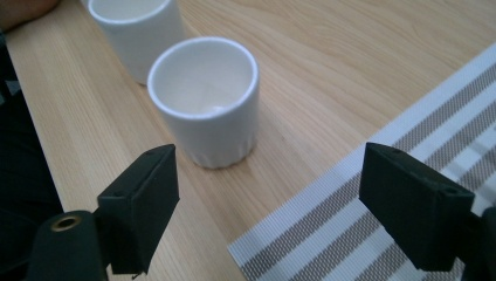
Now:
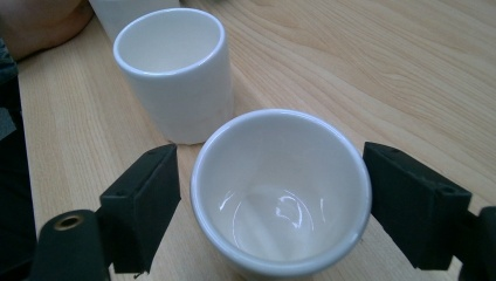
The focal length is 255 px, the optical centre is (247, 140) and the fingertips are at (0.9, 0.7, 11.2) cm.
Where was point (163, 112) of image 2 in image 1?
[131, 55]
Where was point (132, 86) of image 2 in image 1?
[107, 38]
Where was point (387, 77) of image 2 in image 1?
[315, 28]
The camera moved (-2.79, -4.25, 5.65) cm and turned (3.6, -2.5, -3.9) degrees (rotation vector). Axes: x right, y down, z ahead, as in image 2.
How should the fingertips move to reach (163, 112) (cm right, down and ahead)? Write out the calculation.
Same point in image 1: (131, 55)
Lens distortion: small
Corrected for the turn = (131, 55) rotated by (-3.6, 2.5, 3.9) degrees = (151, 67)
Parallax in y = 67 - 112 = -45 px
Pixels from centre = 67 - 140 = -73 px
Depth = (focal length * move down - pixels from centre * move ahead) / parallax = (255 * (-4.25) - (-73) * 5.65) / (-45) = (-1083.75 - (-412.45)) / (-45) = -671.3 / (-45) = 14.9 cm
Right of the camera = (x - centre x) * depth / focal length = (163 - 247) * 14.9 / 255 = -4.9 cm
Down from the camera = (y - centre y) * depth / focal length = (112 - 140) * 14.9 / 255 = -1.6 cm
From the fingertips = (right, down, depth) - fingertips = (-4.9, -1.6, 14.9) - (0.9, 0.7, 11.2) = (-5.8, -2.3, 3.7) cm
Between the fingers? no
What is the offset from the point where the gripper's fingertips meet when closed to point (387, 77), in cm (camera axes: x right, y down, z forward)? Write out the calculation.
Same point in image 1: (315, 28)
Lens distortion: small
Corrected for the turn = (315, 28) rotated by (-3.6, 2.5, 3.9) degrees = (332, 50)
Parallax in x = 332 - 387 = -55 px
Pixels from centre = 332 - 247 = 85 px
Depth = (focal length * move right - pixels from centre * move ahead) / parallax = (255 * (-2.79) - 85 * 5.65) / (-55) = (-711.45 - 480.25) / (-55) = -1191.7 / (-55) = 21.7 cm
Right of the camera = (x - centre x) * depth / focal length = (387 - 247) * 21.7 / 255 = 11.9 cm
Down from the camera = (y - centre y) * depth / focal length = (77 - 140) * 21.7 / 255 = -5.4 cm
From the fingertips = (right, down, depth) - fingertips = (11.9, -5.4, 21.7) - (0.9, 0.7, 11.2) = (11.0, -6.1, 10.5) cm
Between the fingers? no
